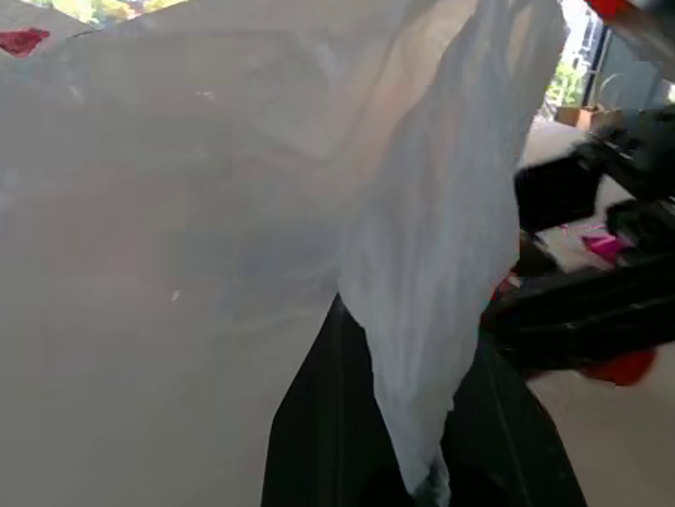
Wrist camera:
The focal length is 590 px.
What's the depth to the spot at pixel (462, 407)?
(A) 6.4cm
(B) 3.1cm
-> A
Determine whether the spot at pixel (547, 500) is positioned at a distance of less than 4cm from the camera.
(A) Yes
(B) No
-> B
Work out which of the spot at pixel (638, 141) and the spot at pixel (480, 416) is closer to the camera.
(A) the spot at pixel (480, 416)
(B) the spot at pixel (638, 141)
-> A
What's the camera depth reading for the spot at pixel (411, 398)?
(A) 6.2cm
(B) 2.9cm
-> A
